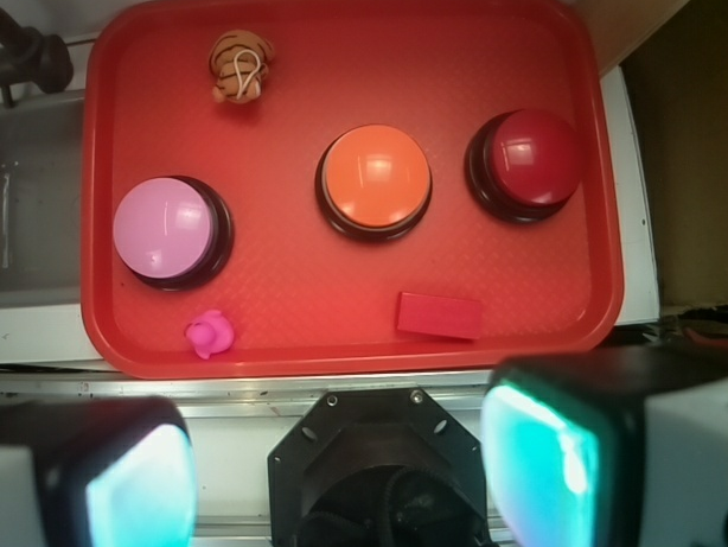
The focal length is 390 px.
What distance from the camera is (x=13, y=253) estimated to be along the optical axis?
0.880ft

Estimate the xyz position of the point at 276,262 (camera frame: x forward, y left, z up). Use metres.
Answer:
(0.280, 0.063, 0.008)

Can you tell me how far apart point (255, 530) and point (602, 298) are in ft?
0.98

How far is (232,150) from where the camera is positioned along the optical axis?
285 millimetres

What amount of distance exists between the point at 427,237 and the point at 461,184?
48mm

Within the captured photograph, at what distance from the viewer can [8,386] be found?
0.847 feet

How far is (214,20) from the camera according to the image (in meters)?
0.29

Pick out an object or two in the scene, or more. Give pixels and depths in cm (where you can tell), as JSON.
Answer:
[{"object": "faucet", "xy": [24, 53]}, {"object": "whole tray", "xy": [538, 61], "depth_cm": 30.8}]

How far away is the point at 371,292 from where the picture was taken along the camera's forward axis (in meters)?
0.28

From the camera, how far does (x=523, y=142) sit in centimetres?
26.5

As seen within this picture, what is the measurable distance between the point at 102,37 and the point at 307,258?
0.781ft

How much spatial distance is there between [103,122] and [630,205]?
408 millimetres

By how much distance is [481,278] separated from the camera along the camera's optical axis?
289 millimetres

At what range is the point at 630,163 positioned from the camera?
30.6 centimetres

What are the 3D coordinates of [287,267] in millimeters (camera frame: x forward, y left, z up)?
(280, 55, 4)
